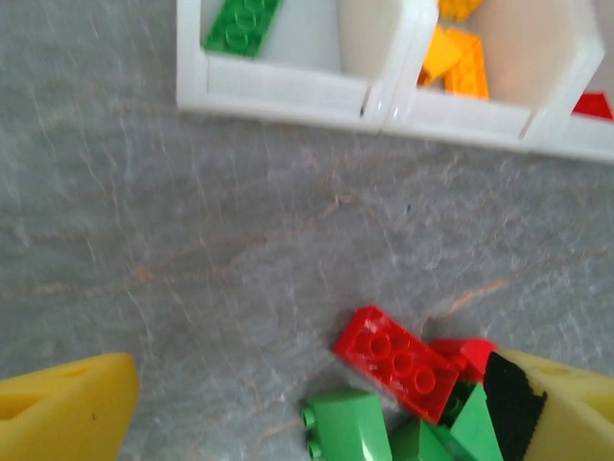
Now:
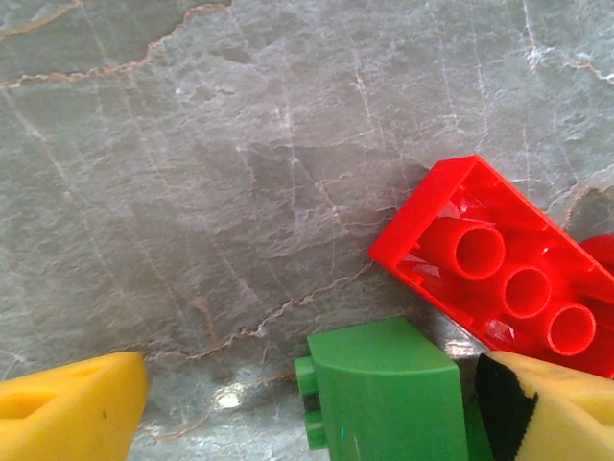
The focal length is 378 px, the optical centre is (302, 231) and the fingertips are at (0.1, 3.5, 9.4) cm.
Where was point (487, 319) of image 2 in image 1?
[388, 377]
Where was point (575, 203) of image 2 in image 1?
[423, 324]
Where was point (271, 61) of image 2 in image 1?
[284, 265]
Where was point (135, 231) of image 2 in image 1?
[222, 346]
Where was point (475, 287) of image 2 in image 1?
[381, 363]
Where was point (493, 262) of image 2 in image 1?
[387, 351]
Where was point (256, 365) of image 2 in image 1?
[280, 418]
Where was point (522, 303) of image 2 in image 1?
[401, 369]
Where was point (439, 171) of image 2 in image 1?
[360, 312]
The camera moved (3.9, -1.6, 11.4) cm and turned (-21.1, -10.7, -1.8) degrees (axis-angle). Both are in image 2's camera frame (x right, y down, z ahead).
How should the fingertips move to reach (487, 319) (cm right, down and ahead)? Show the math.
In image 1: (388, 377)
Lens distortion: small
Corrected for the turn = (388, 377) rotated by (21.1, 10.7, 1.8) degrees = (455, 238)
Shift in y = 238 - 319 = -81 px
Pixels from centre = 238 - 231 = 7 px
Depth = (focal length × move down - pixels from centre × move ahead) / shift = (378 × (-1.6) - 7 × 11.4) / (-81) = (-604.8 - 79.8) / (-81) = -684.6 / (-81) = 8.5 cm
Right of the camera = (x - centre x) × depth / focal length = (487 - 302) × 8.5 / 378 = 4.2 cm
Down from the camera = (y - centre y) × depth / focal length = (319 - 231) × 8.5 / 378 = 2.0 cm
From the fingertips = (right, down, depth) - fingertips = (4.2, 2.0, 8.5) - (0.1, 3.5, 9.4) = (4.1, -1.5, -0.9) cm
Between the fingers? maybe
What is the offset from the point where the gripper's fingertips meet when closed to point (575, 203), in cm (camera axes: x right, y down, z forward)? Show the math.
In image 1: (423, 324)
Lens distortion: small
Corrected for the turn = (423, 324) rotated by (21.1, 10.7, 1.8) degrees = (502, 189)
Shift in x = 502 - 575 = -73 px
Pixels from centre = 502 - 302 = 200 px
Depth = (focal length × move right - pixels from centre × move ahead) / shift = (378 × 3.9 - 200 × 11.4) / (-73) = (1474.2 - 2280) / (-73) = -805.8 / (-73) = 11.0 cm
Right of the camera = (x - centre x) × depth / focal length = (575 - 302) × 11.0 / 378 = 7.9 cm
Down from the camera = (y - centre y) × depth / focal length = (203 - 231) × 11.0 / 378 = -0.8 cm
From the fingertips = (right, down, depth) - fingertips = (7.9, -0.8, 11.0) - (0.1, 3.5, 9.4) = (7.8, -4.3, 1.6) cm
Between the fingers? no
